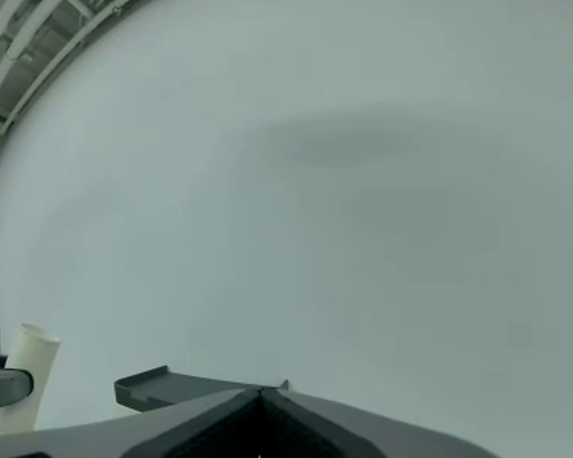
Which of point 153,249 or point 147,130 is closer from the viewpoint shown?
point 153,249

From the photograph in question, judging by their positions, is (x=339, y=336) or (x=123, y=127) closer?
(x=339, y=336)

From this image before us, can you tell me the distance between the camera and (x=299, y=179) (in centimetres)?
28.1

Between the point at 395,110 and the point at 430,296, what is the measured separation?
0.226 m

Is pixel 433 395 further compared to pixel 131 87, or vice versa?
pixel 131 87

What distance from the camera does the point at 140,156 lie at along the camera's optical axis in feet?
1.228

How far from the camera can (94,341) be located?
296 millimetres

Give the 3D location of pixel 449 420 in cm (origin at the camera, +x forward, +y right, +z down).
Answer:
(16.7, 17.6, 18.5)

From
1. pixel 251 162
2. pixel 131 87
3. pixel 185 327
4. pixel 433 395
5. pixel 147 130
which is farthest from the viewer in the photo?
pixel 131 87

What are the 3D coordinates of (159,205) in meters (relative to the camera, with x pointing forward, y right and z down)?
(0.327, -0.191, -0.040)

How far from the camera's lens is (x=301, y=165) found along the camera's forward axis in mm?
286

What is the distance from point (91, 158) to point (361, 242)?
596 millimetres

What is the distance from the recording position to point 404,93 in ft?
0.934

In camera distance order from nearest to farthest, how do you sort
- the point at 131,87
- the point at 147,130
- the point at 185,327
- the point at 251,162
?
1. the point at 185,327
2. the point at 251,162
3. the point at 147,130
4. the point at 131,87

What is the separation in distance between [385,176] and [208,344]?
0.286 meters

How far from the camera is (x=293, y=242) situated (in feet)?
0.853

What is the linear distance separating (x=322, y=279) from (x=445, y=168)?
7.44 inches

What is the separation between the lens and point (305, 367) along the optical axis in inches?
8.56

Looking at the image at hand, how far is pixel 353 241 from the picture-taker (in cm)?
24.6

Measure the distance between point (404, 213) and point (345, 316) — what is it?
0.411 feet

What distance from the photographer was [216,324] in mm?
253

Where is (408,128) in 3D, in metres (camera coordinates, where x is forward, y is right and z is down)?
(0.268, 0.148, -0.124)

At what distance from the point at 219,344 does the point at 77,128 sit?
75.0 cm
